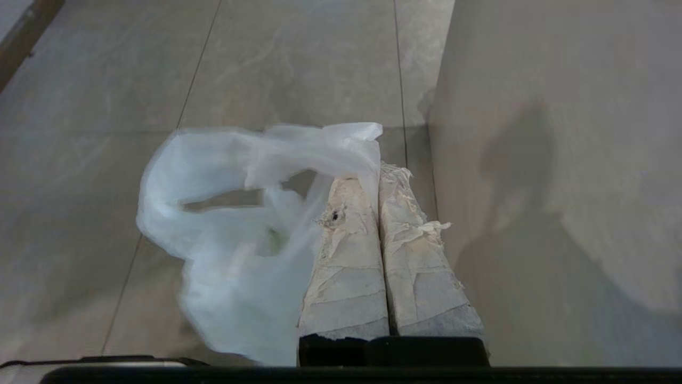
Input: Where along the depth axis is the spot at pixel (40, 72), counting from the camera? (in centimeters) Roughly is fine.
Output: 106cm
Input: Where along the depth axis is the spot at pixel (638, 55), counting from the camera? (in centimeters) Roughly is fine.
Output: 18cm
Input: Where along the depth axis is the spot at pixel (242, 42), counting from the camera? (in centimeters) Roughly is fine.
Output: 108cm
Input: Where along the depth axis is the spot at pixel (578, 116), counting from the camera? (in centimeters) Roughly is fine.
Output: 24cm
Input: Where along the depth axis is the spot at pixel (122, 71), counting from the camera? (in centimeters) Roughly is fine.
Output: 104cm
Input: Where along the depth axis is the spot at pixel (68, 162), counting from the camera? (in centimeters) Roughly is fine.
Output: 88cm
